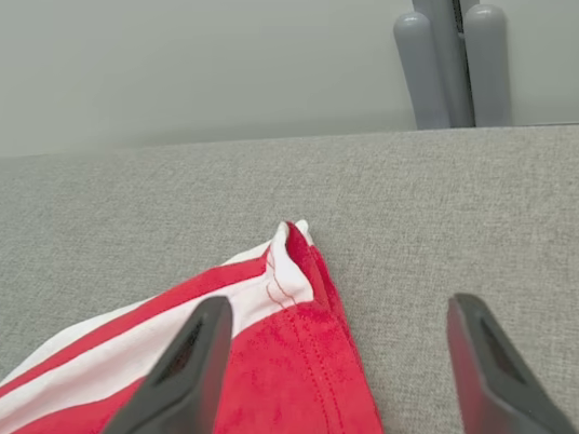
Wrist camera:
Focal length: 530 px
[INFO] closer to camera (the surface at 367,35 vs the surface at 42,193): The surface at 42,193.
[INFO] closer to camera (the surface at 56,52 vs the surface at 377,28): The surface at 377,28.
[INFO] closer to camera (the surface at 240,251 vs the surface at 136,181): The surface at 240,251.
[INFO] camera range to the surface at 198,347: 9 centimeters.
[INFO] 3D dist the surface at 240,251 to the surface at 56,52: 63 centimeters.
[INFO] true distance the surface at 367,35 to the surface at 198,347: 54 centimeters.
